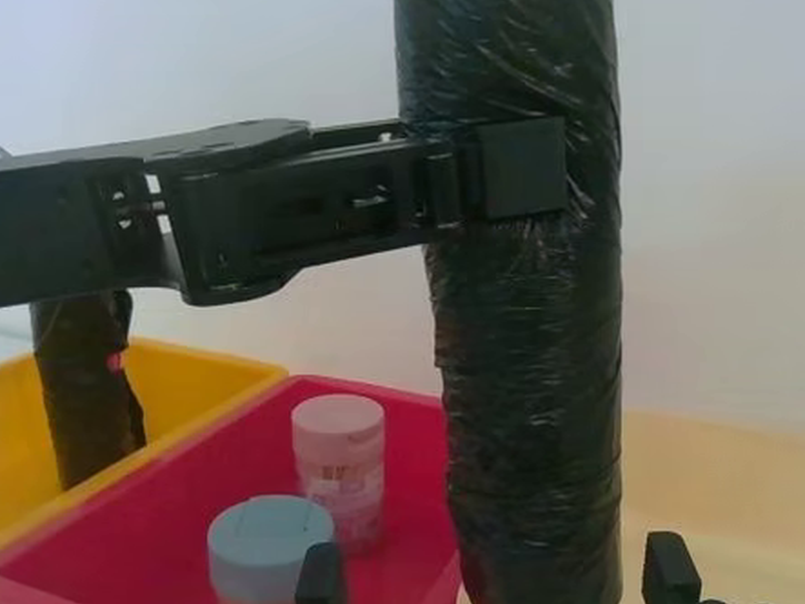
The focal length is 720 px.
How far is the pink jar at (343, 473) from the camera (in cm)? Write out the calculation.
Real size ≈ 4.5 cm
Endpoints: (298, 473), (382, 473)
Size in pixels = 382 − 298 = 84 px
Distance = focal length × real size / size in pixels = 720 × 4.5 / 84 = 38.6 cm
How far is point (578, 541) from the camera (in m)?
0.180
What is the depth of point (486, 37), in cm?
13.6
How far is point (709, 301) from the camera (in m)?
0.454
